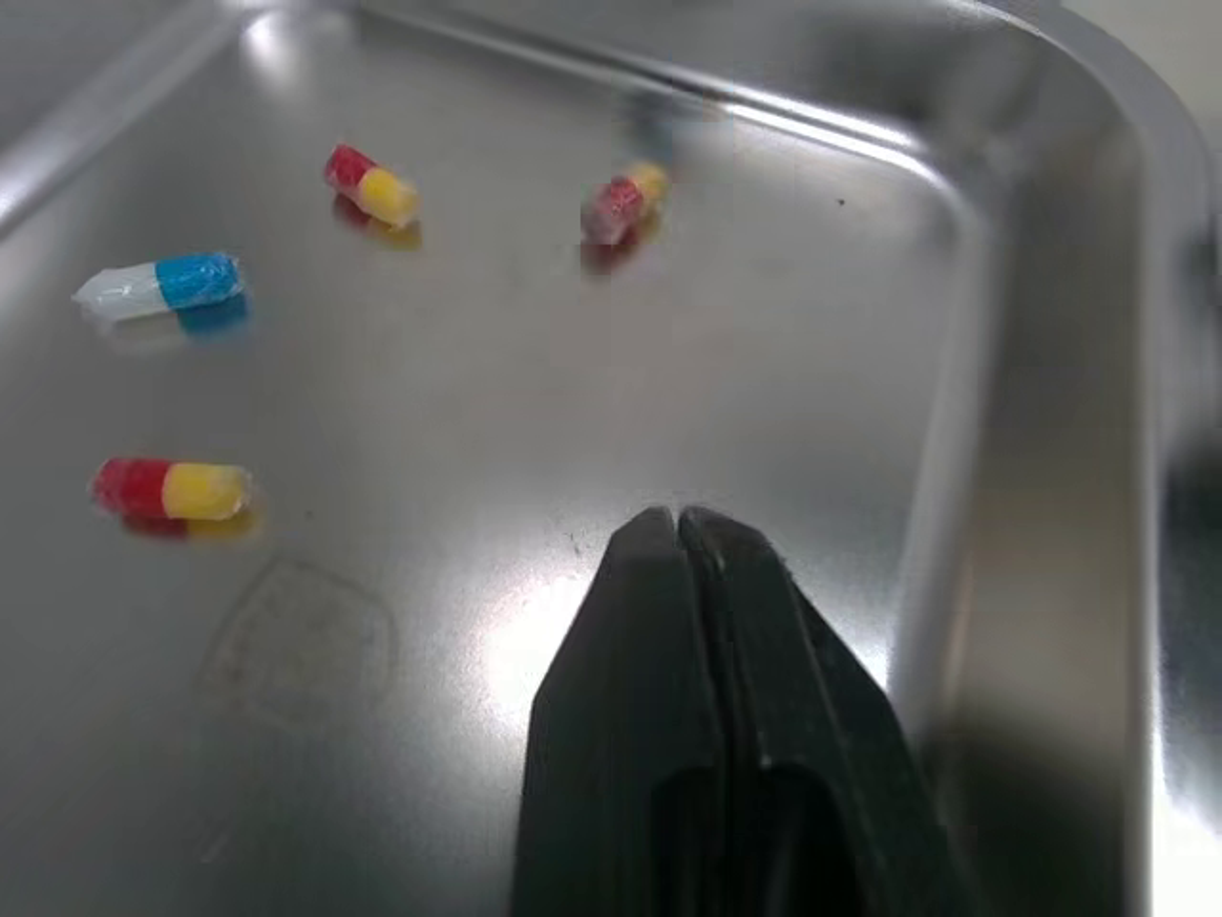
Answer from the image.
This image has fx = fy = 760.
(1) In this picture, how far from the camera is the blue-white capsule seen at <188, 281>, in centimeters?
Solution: 12.1cm
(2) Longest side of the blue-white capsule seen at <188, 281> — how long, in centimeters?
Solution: 2.6cm
